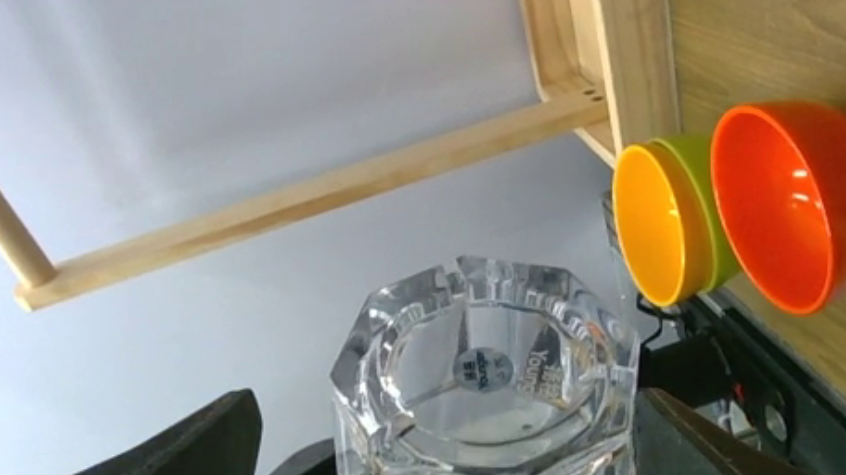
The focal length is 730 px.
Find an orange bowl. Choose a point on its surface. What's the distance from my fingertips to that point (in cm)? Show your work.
Where the fingertips would meet: pixel (444, 403), depth: about 14.9 cm
Orange bowl: pixel (806, 245), depth: about 39.3 cm
Ahead = object depth - fingertip depth = 39.3 - 14.9 = 24.4 cm
Right of the fingertips: about 18.6 cm
Down from the fingertips: about -5.2 cm
Distance = sqrt(ahead^2 + right^2 + down^2) = sqrt(24.4^2 + 18.6^2 + (-5.2)^2) = 31.1 cm
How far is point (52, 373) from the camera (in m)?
0.844
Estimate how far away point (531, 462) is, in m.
0.136
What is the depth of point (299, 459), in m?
0.615
